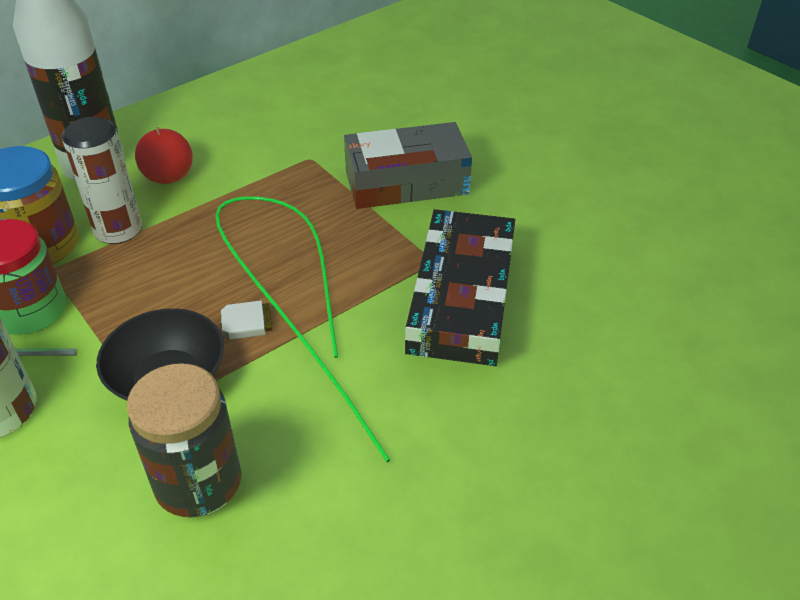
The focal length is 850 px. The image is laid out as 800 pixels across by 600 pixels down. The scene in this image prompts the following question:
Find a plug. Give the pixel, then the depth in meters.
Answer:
(246, 320), 0.833 meters

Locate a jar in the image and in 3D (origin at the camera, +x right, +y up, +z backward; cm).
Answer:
(184, 439), at (-15.8, -10.2, -62.0)

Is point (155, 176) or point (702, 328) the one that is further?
point (155, 176)

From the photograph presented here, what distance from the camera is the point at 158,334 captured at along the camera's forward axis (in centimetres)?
81.6

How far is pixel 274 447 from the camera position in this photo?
743mm

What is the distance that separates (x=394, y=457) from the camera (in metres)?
0.736

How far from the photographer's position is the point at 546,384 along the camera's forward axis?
794 millimetres

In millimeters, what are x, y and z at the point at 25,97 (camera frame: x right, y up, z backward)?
(-526, 285, -1188)

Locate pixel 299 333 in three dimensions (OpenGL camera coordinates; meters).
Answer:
(-0.099, -0.033, -0.832)

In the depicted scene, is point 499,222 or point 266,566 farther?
point 499,222

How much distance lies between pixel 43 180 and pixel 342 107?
0.420 meters

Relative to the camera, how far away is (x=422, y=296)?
2.694ft

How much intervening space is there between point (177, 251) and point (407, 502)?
0.399 meters

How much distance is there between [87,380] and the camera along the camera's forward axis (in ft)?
2.611

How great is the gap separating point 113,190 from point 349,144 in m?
0.265

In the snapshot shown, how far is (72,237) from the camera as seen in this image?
91.3 cm

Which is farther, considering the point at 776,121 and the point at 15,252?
the point at 776,121

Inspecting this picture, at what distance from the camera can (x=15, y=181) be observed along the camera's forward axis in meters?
0.838

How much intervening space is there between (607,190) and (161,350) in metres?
0.543
